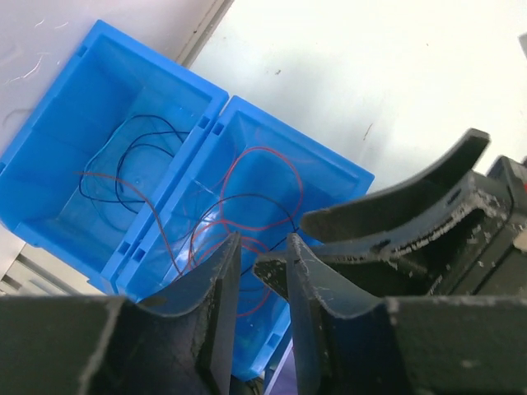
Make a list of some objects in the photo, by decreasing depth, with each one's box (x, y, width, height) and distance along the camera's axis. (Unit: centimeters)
- blue plastic bin: [117, 97, 257, 282]; 40.2 cm
- blue plastic bin: [0, 21, 228, 272]; 35.3 cm

